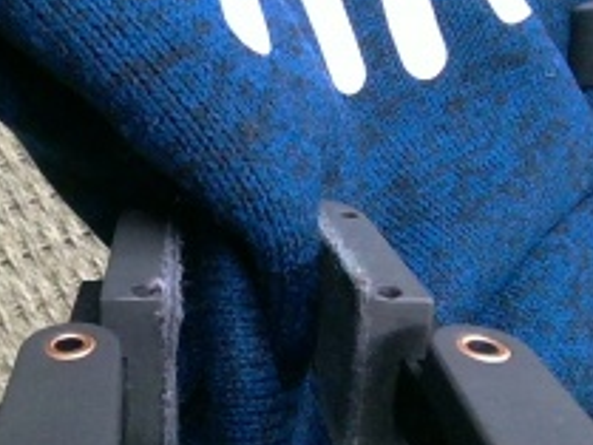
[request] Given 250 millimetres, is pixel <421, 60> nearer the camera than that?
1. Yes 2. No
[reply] 1
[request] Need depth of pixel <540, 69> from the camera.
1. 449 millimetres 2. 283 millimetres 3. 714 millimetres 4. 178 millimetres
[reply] 4
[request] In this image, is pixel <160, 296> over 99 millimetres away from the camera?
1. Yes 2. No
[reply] 2
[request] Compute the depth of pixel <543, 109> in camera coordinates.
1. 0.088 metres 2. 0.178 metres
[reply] 2
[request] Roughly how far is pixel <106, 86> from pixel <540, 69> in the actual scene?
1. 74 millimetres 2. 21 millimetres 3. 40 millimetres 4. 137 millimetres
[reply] 4
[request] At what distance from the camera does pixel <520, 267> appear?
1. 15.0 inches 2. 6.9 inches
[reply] 2
